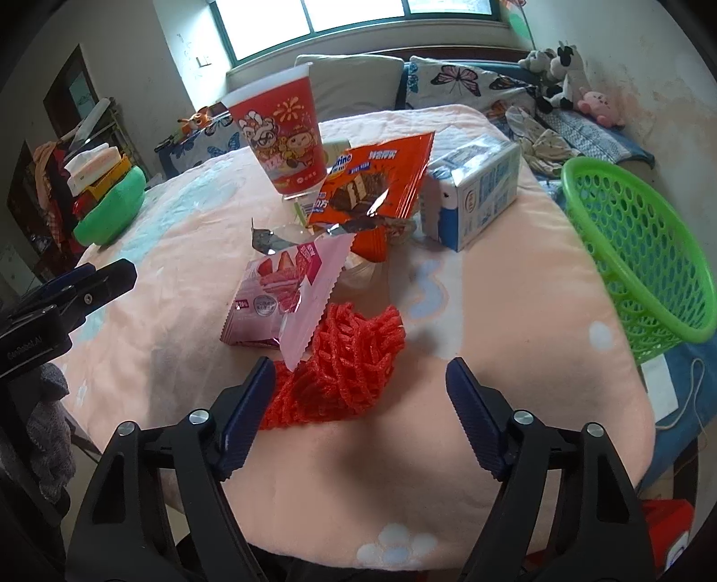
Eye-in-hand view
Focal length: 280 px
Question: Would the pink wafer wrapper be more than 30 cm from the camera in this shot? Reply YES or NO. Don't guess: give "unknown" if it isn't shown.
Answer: NO

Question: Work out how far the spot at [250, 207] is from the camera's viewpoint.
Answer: 34.4 cm

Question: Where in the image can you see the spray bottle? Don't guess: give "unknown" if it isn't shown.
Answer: unknown

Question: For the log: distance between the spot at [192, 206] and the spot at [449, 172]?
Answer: 45.2 cm

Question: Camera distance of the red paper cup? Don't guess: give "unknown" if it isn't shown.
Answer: 19.8 cm

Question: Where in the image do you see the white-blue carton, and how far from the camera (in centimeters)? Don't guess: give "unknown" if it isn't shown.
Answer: [478, 187], 18.3 cm

